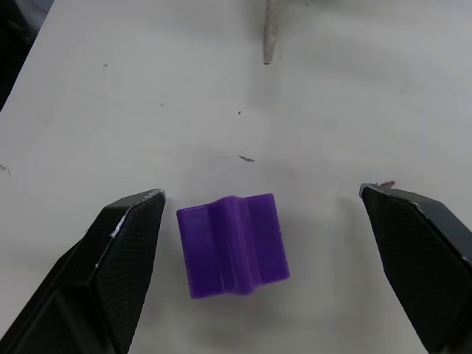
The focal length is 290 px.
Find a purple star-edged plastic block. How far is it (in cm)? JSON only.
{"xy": [230, 235], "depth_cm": 8.5}
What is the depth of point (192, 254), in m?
0.088
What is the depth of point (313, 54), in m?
0.132
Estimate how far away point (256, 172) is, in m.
0.116
